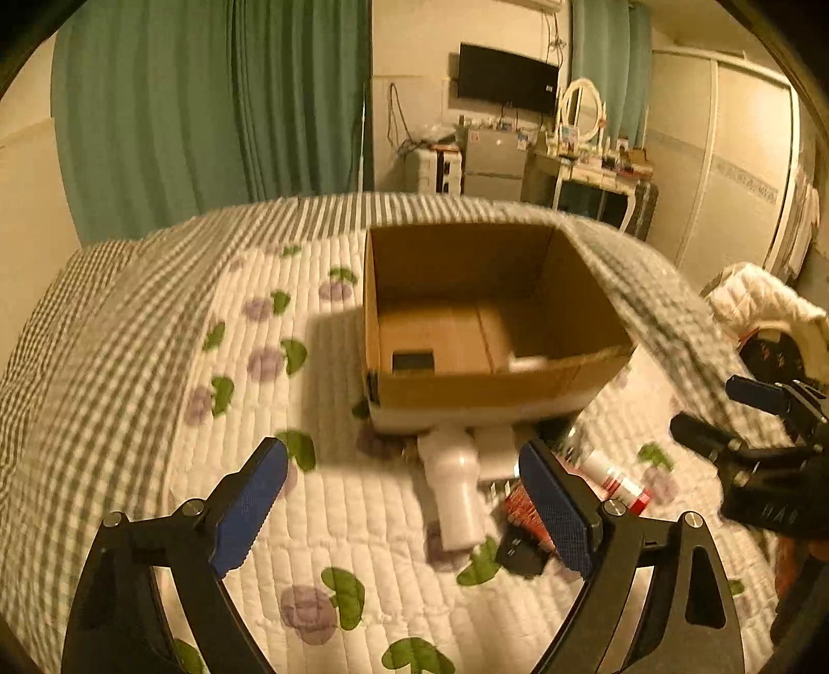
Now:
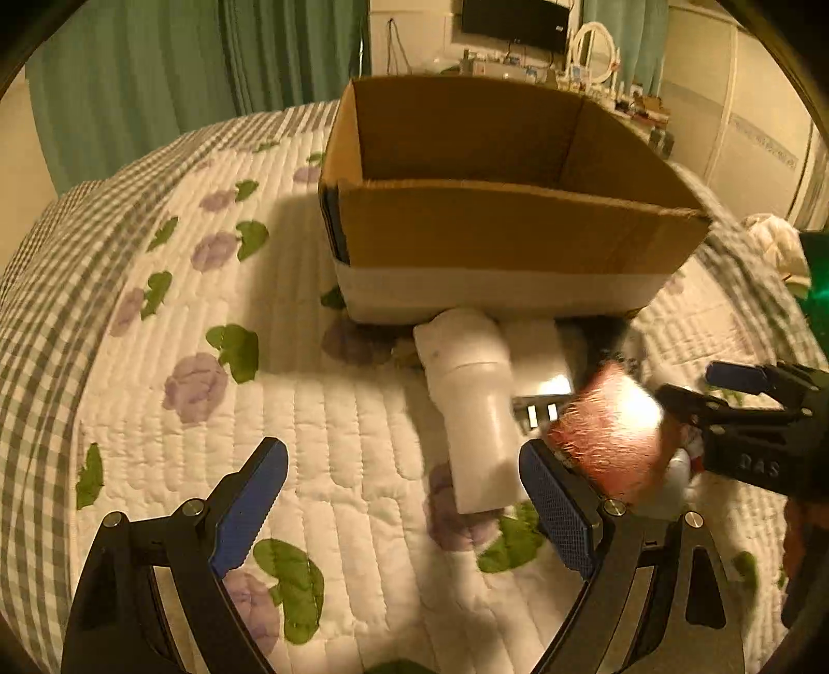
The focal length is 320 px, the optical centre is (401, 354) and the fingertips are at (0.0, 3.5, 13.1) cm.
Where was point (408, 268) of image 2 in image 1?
[415, 411]
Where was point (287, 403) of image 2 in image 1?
[338, 486]
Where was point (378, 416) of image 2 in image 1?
[395, 492]
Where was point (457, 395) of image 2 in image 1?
[443, 482]
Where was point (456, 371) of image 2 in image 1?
[442, 469]
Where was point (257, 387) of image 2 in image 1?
[317, 475]
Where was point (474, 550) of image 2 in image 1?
[454, 572]
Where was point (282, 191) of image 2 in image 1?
[311, 307]
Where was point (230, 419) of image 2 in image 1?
[302, 496]
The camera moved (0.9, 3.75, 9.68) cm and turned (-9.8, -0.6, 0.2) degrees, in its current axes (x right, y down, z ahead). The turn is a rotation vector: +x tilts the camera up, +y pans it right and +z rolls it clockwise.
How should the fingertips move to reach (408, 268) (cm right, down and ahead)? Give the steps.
Match in image 1: (415, 411)
Lens distortion: small
Corrected for the turn = (415, 411) rotated by (9.8, 0.6, -0.2) degrees = (418, 356)
Shift in y = 356 − 268 = 88 px
Pixels from centre = 356 − 354 = 2 px
Depth = (focal length × move down − pixels from centre × move ahead) / shift = (320 × 3.75 − 2 × 9.68) / 88 = (1200 − 19.36) / 88 = 1180.64 / 88 = 13.4 cm
Right of the camera = (x − centre x) × depth / focal length = (408 − 401) × 13.4 / 320 = 0.3 cm
Down from the camera = (y − centre y) × depth / focal length = (268 − 354) × 13.4 / 320 = -3.6 cm
From the fingertips = (right, down, depth) − fingertips = (0.3, -3.6, 13.4) − (0.0, 3.5, 13.1) = (0.3, -7.1, 0.3) cm
Between the fingers? no
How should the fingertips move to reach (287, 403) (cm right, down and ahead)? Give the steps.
Match in image 1: (338, 486)
Lens distortion: small
Corrected for the turn = (338, 486) rotated by (9.8, 0.6, -0.2) degrees = (345, 426)
Shift in x = 345 − 287 = 58 px
Pixels from centre = 345 − 401 = -56 px
Depth = (focal length × move right − pixels from centre × move ahead) / shift = (320 × 0.9 − (-56) × 9.68) / 58 = (288 − (-542.08)) / 58 = 830.08 / 58 = 14.3 cm
Right of the camera ≈ -5.4 cm
Down from the camera ≈ 2.3 cm
From the fingertips = (right, down, depth) − fingertips = (-5.4, 2.3, 14.3) − (0.0, 3.5, 13.1) = (-5.4, -1.2, 1.2) cm
Between the fingers? no
